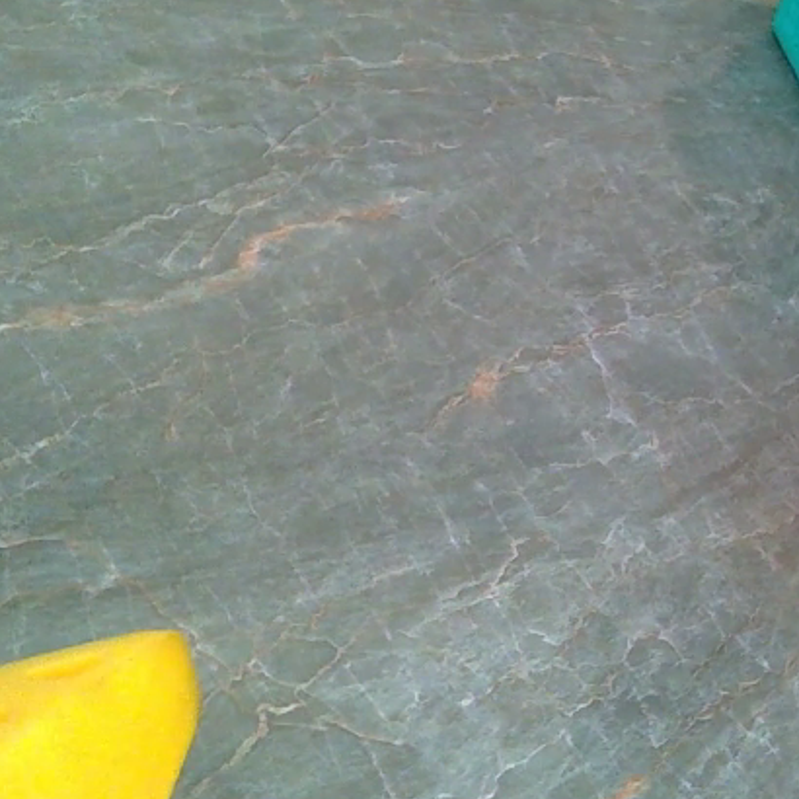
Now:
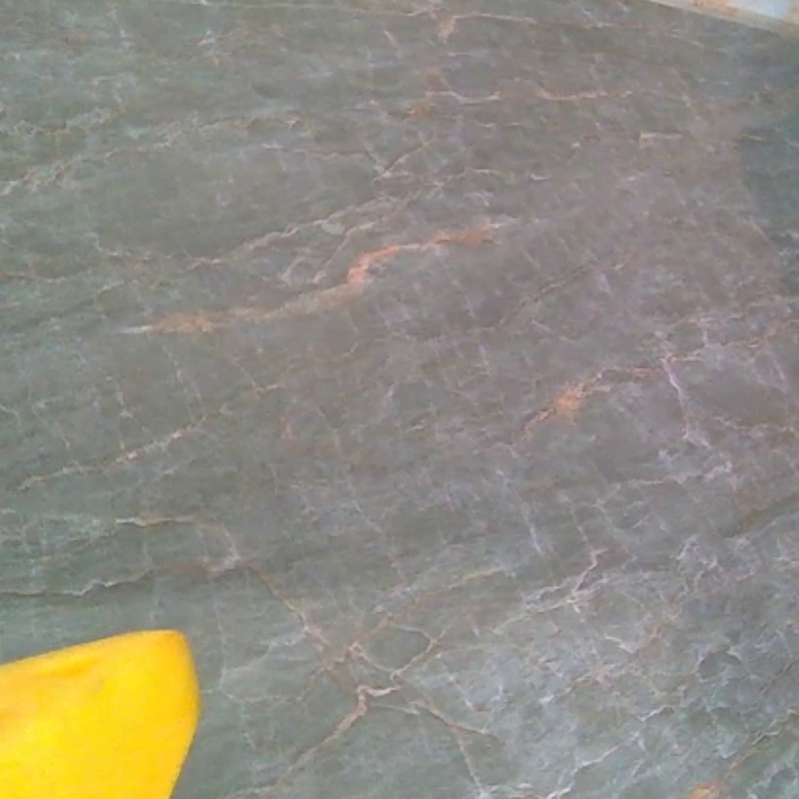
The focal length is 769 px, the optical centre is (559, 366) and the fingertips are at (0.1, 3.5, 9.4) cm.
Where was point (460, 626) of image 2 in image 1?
[371, 631]
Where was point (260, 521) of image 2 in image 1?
[142, 533]
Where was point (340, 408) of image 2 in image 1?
[231, 404]
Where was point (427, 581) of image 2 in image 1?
[333, 586]
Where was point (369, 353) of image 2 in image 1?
[263, 343]
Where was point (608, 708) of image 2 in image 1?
[533, 706]
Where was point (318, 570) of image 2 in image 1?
[210, 582]
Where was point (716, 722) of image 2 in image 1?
[646, 710]
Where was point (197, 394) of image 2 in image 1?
[67, 397]
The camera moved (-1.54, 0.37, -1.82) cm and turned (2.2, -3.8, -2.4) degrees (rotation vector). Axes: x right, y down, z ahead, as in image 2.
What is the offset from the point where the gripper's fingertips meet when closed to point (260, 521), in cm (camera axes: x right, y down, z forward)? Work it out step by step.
Match in image 1: (142, 533)
Lens distortion: small
With the camera's turn undone = (142, 533) rotated by (-2.2, 3.8, 2.4) degrees = (196, 542)
Disparity in x = 196 − 260 = -64 px
Pixels from centre = 196 − 559 = -363 px
Depth = (focal length × move right − pixels from centre × move ahead) ÷ disparity = (769 × (-1.54) − (-363) × (-1.82)) ÷ (-64) = (-1184.26 − 660.66) ÷ (-64) = -1844.92 ÷ (-64) = 28.8 cm
Right of the camera = (x − centre x) × depth ÷ focal length = (260 − 559) × 28.8 ÷ 769 = -11.2 cm
Down from the camera = (y − centre y) × depth ÷ focal length = (521 − 366) × 28.8 ÷ 769 = 5.8 cm
From the fingertips = (right, down, depth) − fingertips = (-11.2, 5.8, 28.8) − (0.1, 3.5, 9.4) = (-11.3, 2.3, 19.4) cm
If I closed now, would that point be between the fingertips? no
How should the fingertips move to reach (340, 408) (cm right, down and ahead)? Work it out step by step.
Match in image 1: (231, 404)
Lens distortion: small
With the camera's turn undone = (231, 404) rotated by (-2.2, 3.8, 2.4) degrees = (287, 420)
Disparity in x = 287 − 340 = -53 px
Pixels from centre = 287 − 559 = -272 px
Depth = (focal length × move right − pixels from centre × move ahead) ÷ disparity = (769 × (-1.54) − (-272) × (-1.82)) ÷ (-53) = (-1184.26 − 495.04) ÷ (-53) = -1679.3 ÷ (-53) = 31.7 cm
Right of the camera = (x − centre x) × depth ÷ focal length = (340 − 559) × 31.7 ÷ 769 = -9.0 cm
Down from the camera = (y − centre y) × depth ÷ focal length = (408 − 366) × 31.7 ÷ 769 = 1.7 cm
From the fingertips = (right, down, depth) − fingertips = (-9.0, 1.7, 31.7) − (0.1, 3.5, 9.4) = (-9.1, -1.8, 22.3) cm
If I closed now, would that point be between the fingertips? no
